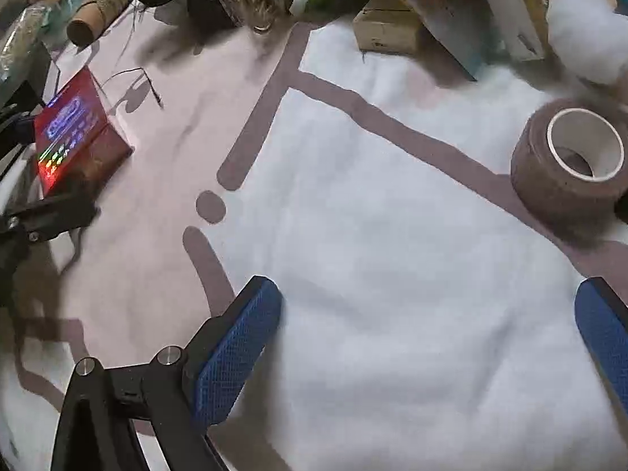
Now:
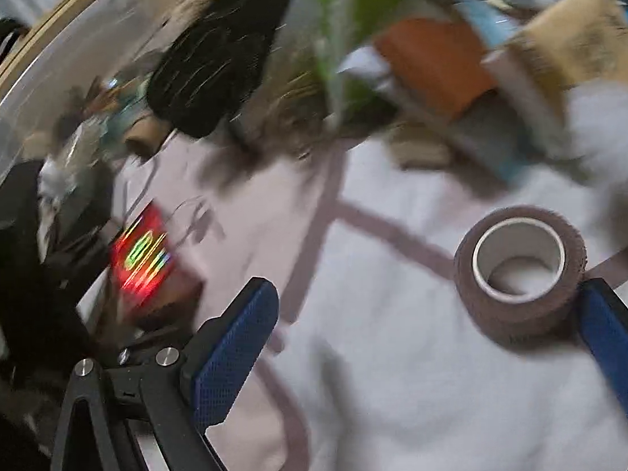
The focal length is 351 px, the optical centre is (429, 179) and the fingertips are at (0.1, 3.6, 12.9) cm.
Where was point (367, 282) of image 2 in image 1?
[323, 145]
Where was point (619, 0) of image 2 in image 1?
out of view
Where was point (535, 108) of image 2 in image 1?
[513, 4]
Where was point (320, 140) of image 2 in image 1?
[281, 20]
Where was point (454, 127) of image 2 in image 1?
[432, 11]
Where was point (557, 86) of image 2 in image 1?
out of view
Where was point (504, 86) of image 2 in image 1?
out of view
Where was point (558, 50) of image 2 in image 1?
out of view
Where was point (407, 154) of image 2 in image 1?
[375, 36]
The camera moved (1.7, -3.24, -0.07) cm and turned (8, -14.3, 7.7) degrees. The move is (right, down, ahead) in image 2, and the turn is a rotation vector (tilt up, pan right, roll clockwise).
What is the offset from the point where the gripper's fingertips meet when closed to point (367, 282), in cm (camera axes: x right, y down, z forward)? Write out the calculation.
Same point in image 1: (323, 145)
Lens distortion: small
With the camera's turn undone = (323, 145) rotated by (-8, 14.3, -7.7) degrees = (413, 203)
Disparity in y = 203 - 282 = -79 px
Pixels from centre = 203 - 179 = 24 px
Depth = (focal length × move down - pixels from centre × move ahead) / disparity = (351 × (-3.24) - 24 × (-0.07)) / (-79) = (-1137.24 - (-1.68)) / (-79) = -1135.56 / (-79) = 14.4 cm
Right of the camera ≈ -2.6 cm
Down from the camera ≈ 4.4 cm
From the fingertips = (right, down, depth) - fingertips = (-2.6, 4.4, 14.4) - (0.1, 3.6, 12.9) = (-2.7, 0.8, 1.5) cm
Between the fingers? maybe
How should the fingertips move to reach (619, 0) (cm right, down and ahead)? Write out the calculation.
Same point in image 1: out of view, so can't triangulate
Depth ≈ 16.4 cm
Right of the camera ≈ 11.1 cm
Down from the camera ≈ -10.5 cm
From the fingertips = (right, down, depth) - fingertips = (11.1, -10.5, 16.4) - (0.1, 3.6, 12.9) = (11.0, -14.1, 3.5) cm
Between the fingers? no
